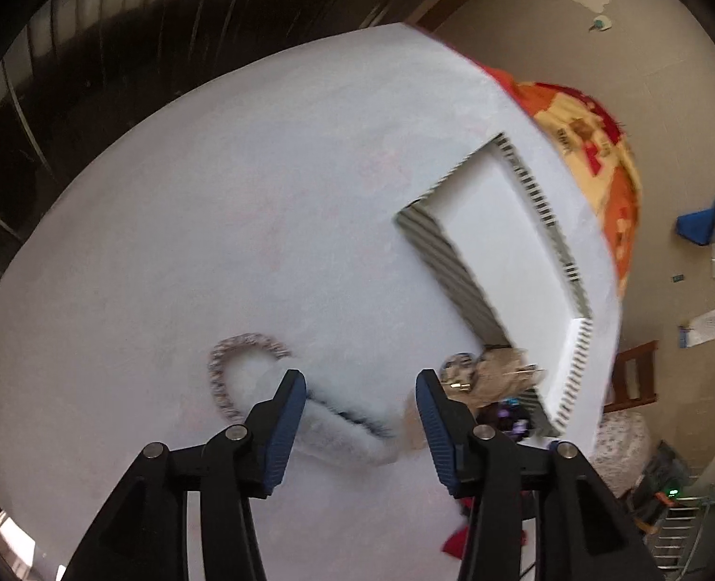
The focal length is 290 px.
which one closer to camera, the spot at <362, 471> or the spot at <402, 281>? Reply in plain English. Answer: The spot at <362, 471> is the nearer one.
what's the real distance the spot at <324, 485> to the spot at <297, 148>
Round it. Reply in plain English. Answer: Best guess: 24 centimeters.
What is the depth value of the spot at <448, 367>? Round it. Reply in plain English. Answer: 22 centimeters from the camera.
